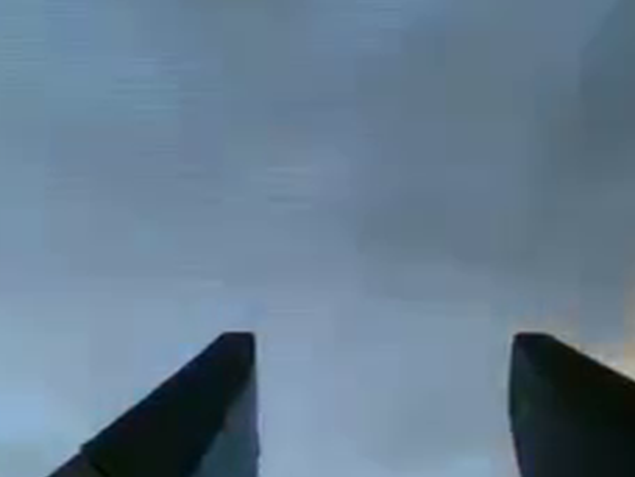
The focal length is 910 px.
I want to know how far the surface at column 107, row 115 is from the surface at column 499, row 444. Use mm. Roughly 89 millimetres.
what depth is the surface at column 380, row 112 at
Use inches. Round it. Estimated at 4 inches.
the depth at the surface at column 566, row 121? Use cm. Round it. 11 centimetres from the camera.
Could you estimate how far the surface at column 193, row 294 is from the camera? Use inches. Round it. About 5 inches from the camera.
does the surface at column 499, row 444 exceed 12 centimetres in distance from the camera Yes.
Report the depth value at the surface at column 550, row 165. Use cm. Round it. Roughly 11 centimetres.
